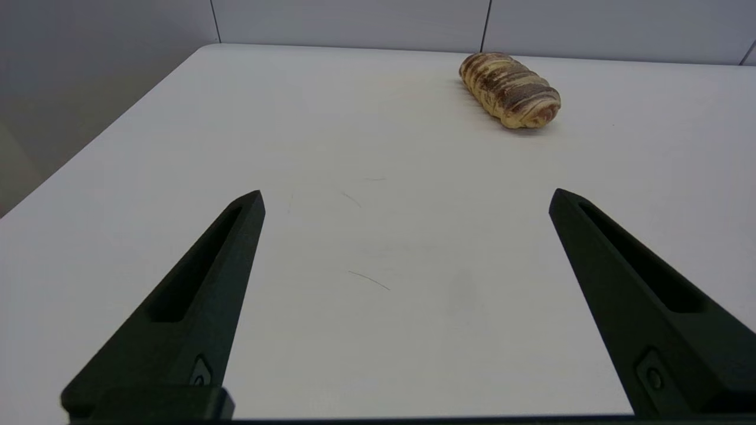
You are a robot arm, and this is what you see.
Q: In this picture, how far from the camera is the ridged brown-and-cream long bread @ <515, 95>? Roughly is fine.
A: 39 cm
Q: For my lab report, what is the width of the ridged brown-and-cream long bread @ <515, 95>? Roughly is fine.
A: 7 cm
